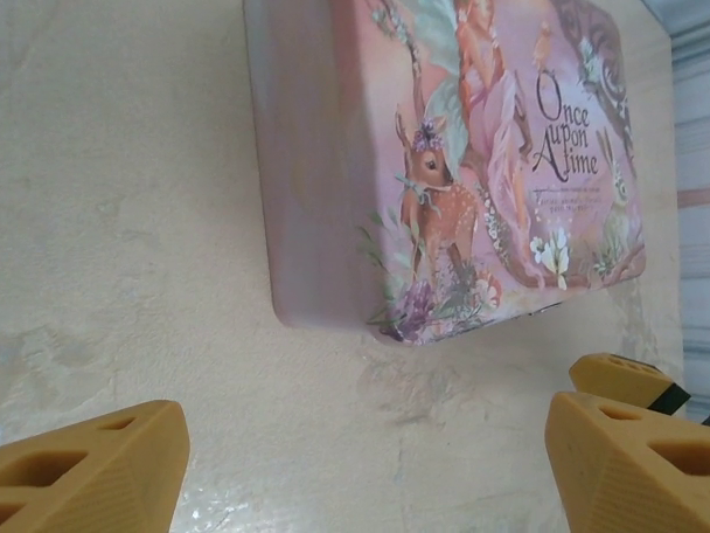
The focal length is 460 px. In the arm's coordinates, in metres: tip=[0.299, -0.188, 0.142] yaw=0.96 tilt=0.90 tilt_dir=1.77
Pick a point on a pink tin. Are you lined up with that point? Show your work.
Pink tin: at (447, 171)
Going straight down, the gripper lands at: (163, 364)
Error right in the picture ≈ 0.076 m
Error up in the picture ≈ 0.078 m
Picture right, in the arm's axes = (cos(yaw), sin(yaw)) = (cos(0.96), sin(0.96)) = (0.574, 0.819)
Picture up, in the arm's axes = (-sin(yaw), cos(yaw)) = (-0.819, 0.574)
Move = error right × picture right + error up × picture up = 0.076 × (0.574, 0.819) + 0.078 × (-0.819, 0.574) = (-0.020, 0.107) m
Target = tip + move = (0.299, -0.188) + (-0.020, 0.107) = (0.279, -0.081) m
Distance to move = √((-0.020)² + 0.107²) = 0.109 m
Lined up (within 0.02 m)? 0.109 ≥ 0.02, so no
